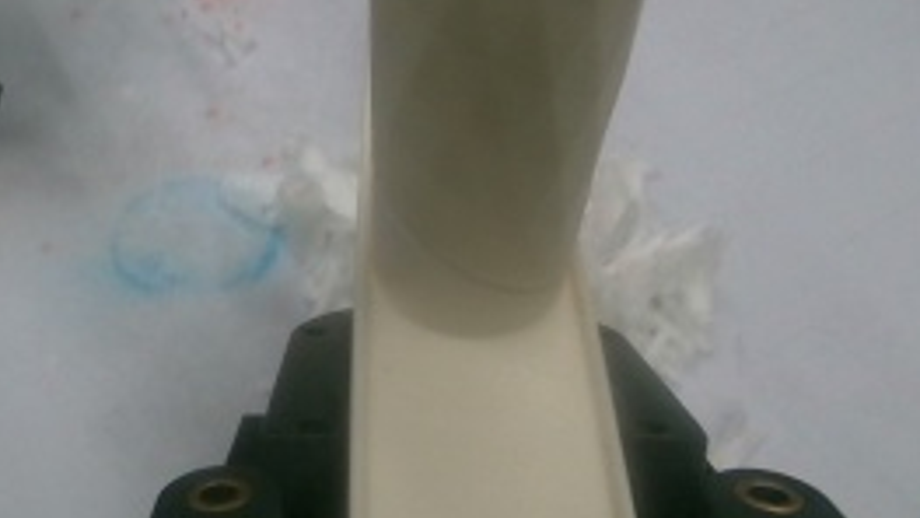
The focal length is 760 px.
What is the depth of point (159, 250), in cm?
21.9
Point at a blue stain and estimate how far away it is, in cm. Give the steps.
Location: (194, 243)
Edges: (113, 236), (281, 236)
Size in pixels = 281 − 113 = 168 px
Real size ≈ 4.9 cm
Depth = focal length × real size / size in pixels = 760 × 4.9 / 168 = 22.2 cm
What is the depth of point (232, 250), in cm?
22.0
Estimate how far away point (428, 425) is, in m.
0.083
